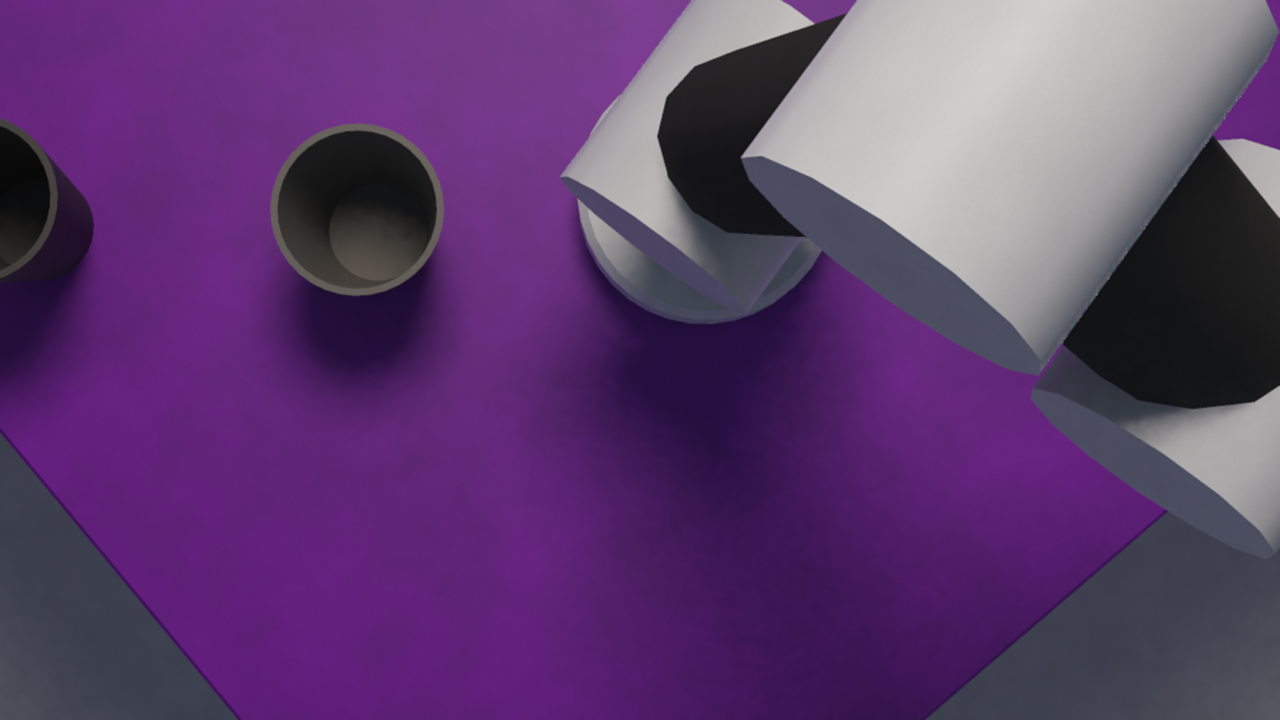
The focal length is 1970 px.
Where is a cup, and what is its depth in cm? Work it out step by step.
Location: (357, 209)
Edges: (319, 285), (395, 133)
Size in pixels = √((395 - 319)² + (285 - 133)²) = 170 px
Real size ≈ 7.4 cm
Distance from the camera = focal length · real size / size in pixels = 1970 · 7.4 / 170 = 85.8 cm
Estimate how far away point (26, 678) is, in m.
1.817
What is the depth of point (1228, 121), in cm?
95.6
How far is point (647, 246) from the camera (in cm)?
79.8
